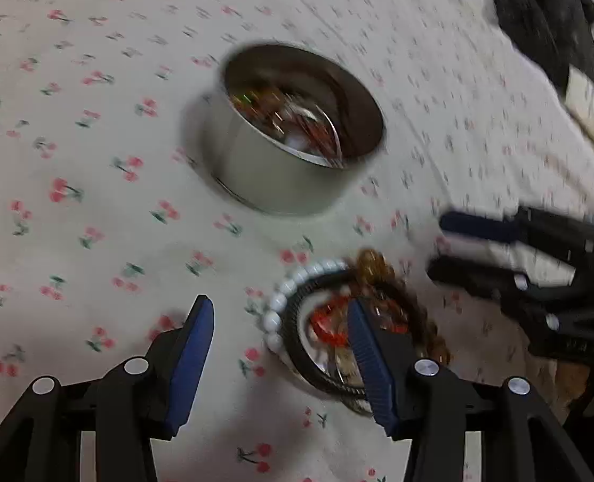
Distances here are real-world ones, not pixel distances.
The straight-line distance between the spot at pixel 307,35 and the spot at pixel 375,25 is 0.119 metres.
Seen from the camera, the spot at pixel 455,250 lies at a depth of 0.224 metres.
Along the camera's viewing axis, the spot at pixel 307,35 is 0.260 metres out.
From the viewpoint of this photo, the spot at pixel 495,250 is 0.235 metres away.
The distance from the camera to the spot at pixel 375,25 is 0.317 metres.
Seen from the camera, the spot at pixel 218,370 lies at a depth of 0.136 metres.
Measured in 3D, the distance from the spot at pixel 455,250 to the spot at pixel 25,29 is 0.364 metres.
